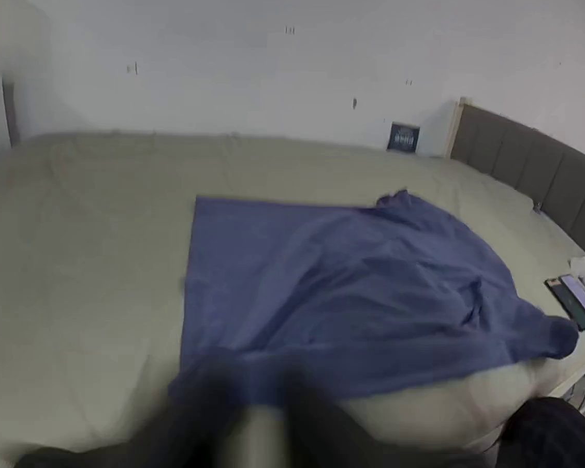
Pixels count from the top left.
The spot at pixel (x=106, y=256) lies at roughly 39.6 centimetres from the camera.
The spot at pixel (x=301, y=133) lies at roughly 129.0 centimetres from the camera.
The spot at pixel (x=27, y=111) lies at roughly 90.0 centimetres from the camera.
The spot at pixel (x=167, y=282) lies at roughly 38.3 centimetres from the camera.
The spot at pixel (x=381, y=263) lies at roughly 50.0 centimetres from the camera.
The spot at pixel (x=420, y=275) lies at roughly 48.6 centimetres from the camera.
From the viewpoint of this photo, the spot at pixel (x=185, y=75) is 103.9 centimetres away.
